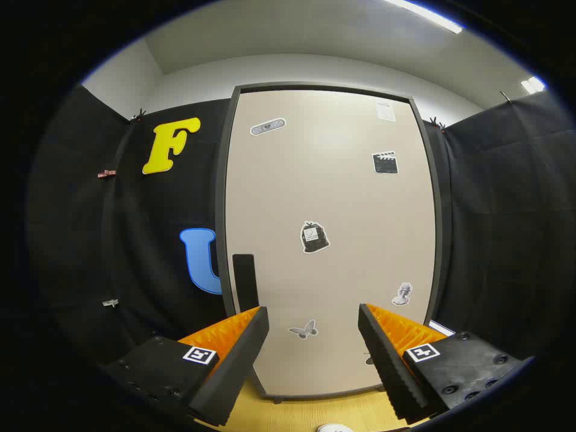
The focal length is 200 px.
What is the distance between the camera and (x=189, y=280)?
66.2cm

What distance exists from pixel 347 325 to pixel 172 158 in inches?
35.99

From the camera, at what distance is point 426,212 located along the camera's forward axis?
0.265 meters

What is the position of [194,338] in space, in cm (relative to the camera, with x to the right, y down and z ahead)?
(-6.1, 8.3, 8.8)

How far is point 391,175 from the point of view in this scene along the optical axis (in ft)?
0.885

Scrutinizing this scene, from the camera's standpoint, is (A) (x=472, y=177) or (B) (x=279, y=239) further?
(A) (x=472, y=177)

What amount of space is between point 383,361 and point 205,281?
72.1 centimetres

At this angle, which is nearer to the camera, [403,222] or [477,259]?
[403,222]

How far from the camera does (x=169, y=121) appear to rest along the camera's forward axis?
2.497 feet

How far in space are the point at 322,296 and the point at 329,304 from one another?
0.063 feet

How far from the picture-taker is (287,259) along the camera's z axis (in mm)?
264

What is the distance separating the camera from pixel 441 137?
790mm

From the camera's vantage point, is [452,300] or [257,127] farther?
[452,300]

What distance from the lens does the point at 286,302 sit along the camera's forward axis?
0.851 ft

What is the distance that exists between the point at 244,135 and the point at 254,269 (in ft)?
0.743

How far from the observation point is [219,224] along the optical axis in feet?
0.874

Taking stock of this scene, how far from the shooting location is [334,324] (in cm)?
25.6

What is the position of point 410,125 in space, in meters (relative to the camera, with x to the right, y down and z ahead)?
(0.215, -0.196, 0.273)

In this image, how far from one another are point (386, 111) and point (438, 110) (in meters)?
1.145

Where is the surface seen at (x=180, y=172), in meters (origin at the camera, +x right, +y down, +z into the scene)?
(-0.455, -0.209, 0.727)

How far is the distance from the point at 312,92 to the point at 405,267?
37.3 centimetres
